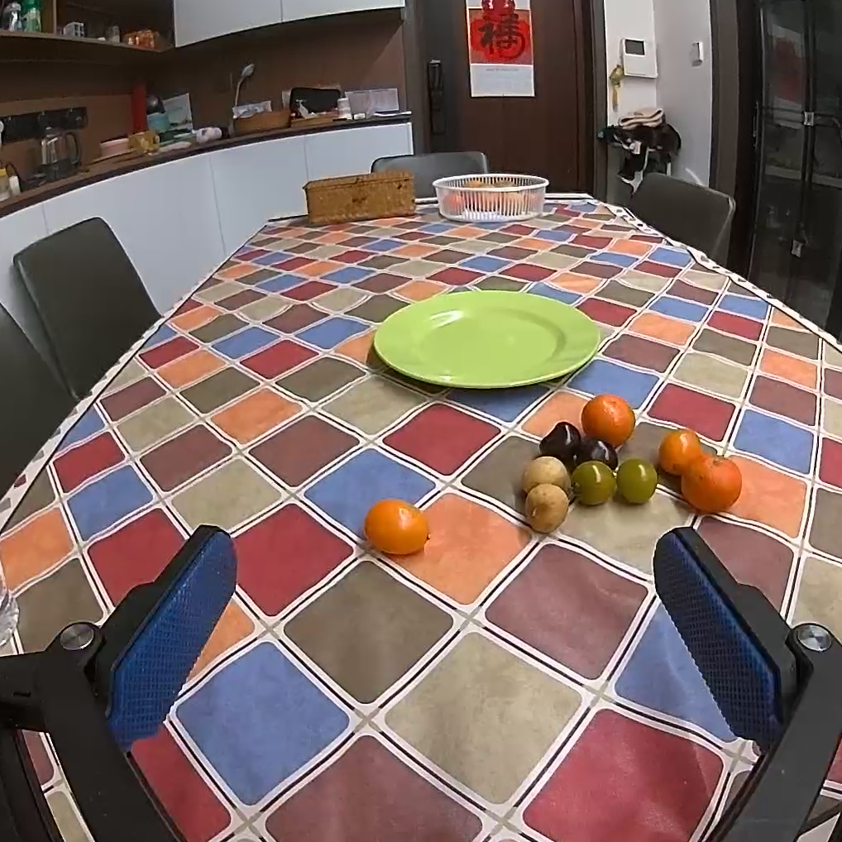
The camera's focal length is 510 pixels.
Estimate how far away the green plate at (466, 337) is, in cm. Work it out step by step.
Real span ≈ 22.1 cm
Edge pixels: (374, 339), (600, 339)
Apparent span = 600 - 374 = 226 px
Depth = focal length * real span / apparent span = 510 * 22.1 / 226 = 49.9 cm
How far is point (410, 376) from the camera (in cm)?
43.1
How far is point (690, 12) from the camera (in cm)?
161.9
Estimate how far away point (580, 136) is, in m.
2.426
